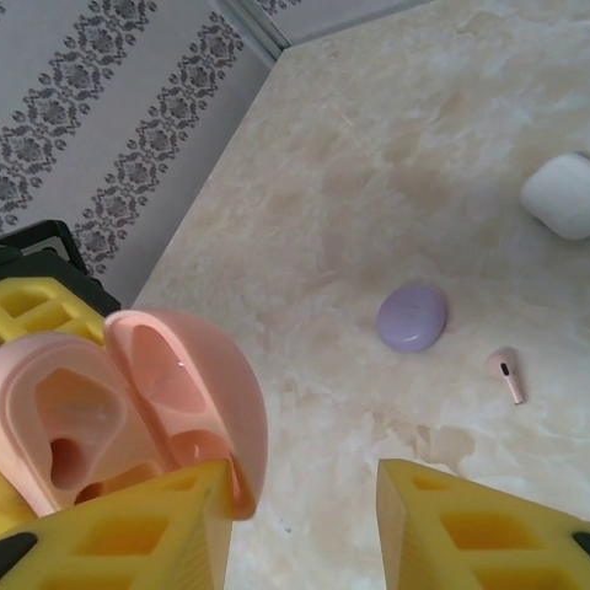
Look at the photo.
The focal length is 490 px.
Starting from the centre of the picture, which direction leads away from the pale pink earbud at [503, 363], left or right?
Left
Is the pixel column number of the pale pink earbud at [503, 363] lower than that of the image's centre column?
No
